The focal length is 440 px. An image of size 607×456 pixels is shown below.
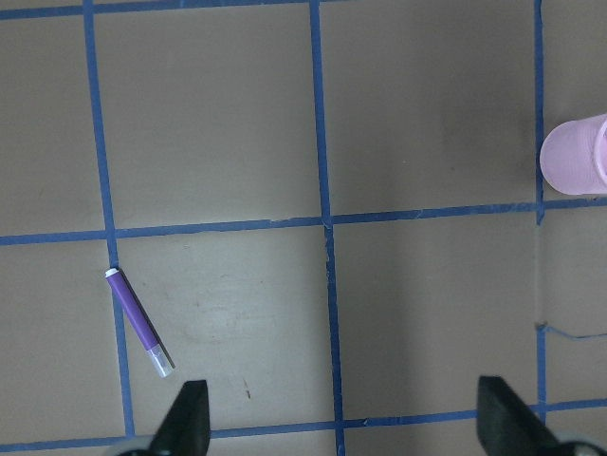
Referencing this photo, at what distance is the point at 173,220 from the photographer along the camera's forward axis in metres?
0.49

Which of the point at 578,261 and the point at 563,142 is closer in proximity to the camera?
the point at 563,142

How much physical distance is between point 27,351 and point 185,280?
196 millimetres

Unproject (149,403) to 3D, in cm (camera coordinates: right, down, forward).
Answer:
(-18.2, 20.3, 50.5)

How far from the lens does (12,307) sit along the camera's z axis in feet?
1.61

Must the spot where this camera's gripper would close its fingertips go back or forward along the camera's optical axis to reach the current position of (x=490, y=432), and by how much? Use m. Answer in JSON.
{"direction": "back", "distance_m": 0.025}

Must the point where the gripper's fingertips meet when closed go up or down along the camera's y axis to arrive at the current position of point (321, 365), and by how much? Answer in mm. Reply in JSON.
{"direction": "down", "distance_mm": 101}

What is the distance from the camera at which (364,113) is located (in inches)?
18.98

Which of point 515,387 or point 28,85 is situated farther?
point 515,387

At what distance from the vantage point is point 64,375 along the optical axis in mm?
499

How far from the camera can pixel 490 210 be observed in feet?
1.62

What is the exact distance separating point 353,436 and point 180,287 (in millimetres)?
266

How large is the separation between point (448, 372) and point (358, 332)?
4.57 inches

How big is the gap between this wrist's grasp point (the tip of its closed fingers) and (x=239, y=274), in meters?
0.34

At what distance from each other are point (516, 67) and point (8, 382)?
2.204ft

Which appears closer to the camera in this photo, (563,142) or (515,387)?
(563,142)

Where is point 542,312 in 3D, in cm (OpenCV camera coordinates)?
(27.2, 9.8, 50.8)

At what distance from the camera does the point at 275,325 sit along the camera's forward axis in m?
0.50

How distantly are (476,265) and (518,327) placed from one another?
0.293 ft

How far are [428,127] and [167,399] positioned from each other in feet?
1.40

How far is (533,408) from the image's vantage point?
20.41 inches

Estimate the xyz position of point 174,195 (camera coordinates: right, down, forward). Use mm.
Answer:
(-147, -35, 484)

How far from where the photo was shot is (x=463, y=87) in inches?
19.00

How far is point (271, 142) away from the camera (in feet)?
1.58

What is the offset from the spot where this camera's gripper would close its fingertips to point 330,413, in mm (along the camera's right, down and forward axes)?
(15, 159, 351)
